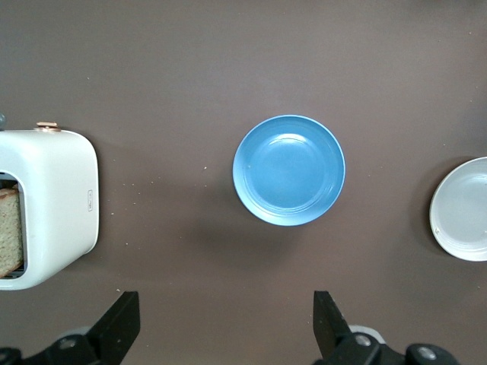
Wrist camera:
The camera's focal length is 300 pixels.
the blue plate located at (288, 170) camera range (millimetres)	541
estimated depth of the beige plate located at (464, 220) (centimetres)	55.2
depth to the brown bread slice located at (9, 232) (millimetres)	387
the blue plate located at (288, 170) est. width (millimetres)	199
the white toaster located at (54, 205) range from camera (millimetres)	417
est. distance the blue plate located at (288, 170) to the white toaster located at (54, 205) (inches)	14.9
